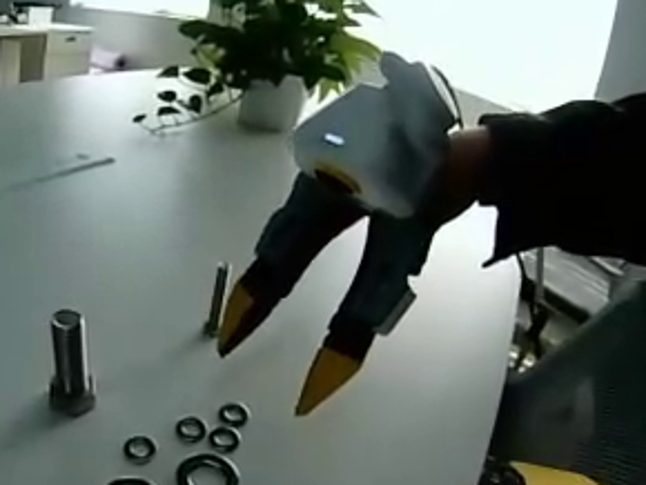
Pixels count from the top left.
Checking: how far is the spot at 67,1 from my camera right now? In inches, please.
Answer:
132.4 in
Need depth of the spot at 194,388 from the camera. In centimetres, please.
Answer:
30.3 cm
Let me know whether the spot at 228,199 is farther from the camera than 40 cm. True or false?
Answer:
True
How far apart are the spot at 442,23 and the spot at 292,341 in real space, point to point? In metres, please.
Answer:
2.469 m
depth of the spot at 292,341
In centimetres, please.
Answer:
38.1 cm
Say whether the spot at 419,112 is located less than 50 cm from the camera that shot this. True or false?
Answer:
True
